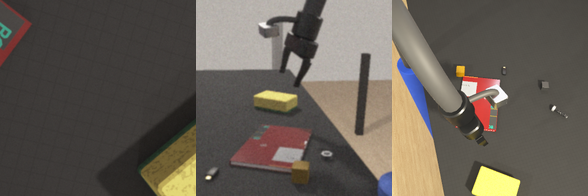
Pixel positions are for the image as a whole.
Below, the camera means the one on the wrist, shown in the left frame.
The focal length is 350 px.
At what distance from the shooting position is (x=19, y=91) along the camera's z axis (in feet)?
0.72

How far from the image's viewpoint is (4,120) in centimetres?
21.8

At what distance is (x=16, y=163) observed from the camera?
0.733 feet

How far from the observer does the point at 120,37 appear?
0.23 m

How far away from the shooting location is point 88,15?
0.730ft

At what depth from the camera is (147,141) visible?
0.24 m

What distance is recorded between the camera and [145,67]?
23.5cm
